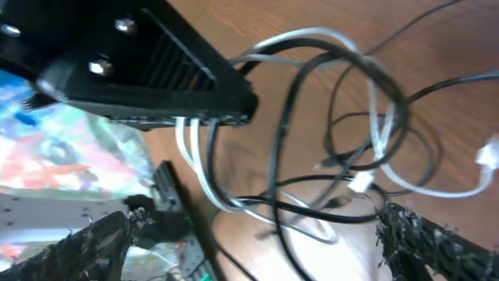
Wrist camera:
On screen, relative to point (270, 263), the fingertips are higher.
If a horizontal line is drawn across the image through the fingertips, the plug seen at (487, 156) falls above it.
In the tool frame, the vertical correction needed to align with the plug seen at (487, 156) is 0.07 metres down.
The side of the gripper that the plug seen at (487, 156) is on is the right.
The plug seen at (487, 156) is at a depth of 0.30 metres.
